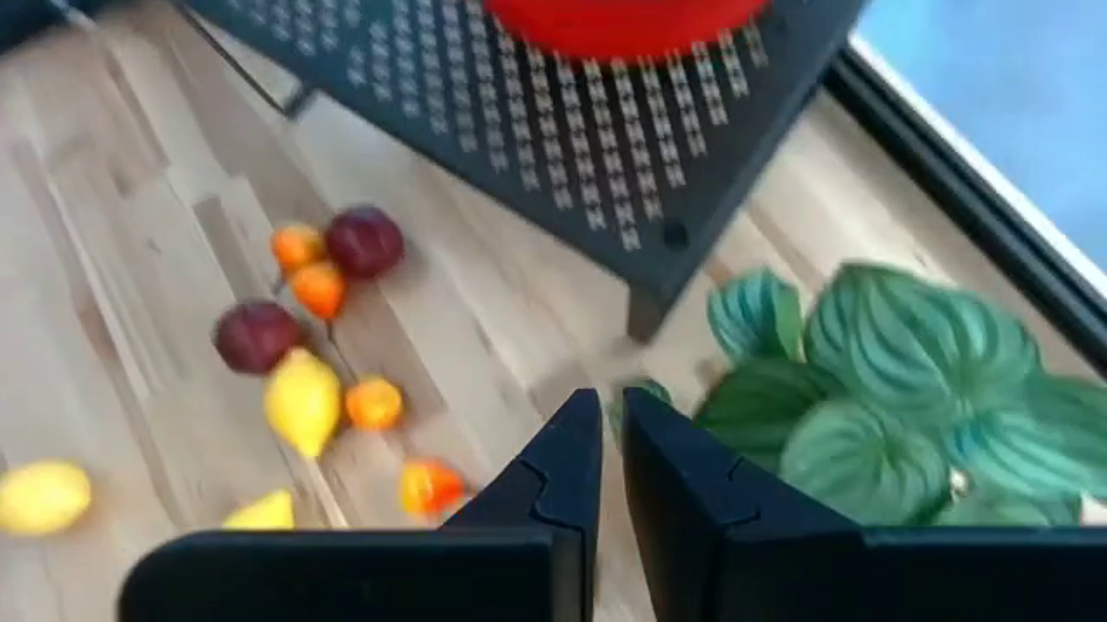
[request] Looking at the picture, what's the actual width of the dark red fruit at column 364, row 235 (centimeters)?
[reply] approximately 4.4cm
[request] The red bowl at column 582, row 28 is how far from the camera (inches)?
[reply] approximately 7.8in
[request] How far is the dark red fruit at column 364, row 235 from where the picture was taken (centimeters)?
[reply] approximately 33.5cm
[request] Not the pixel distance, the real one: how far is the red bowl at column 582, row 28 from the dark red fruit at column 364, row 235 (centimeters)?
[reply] approximately 19.6cm
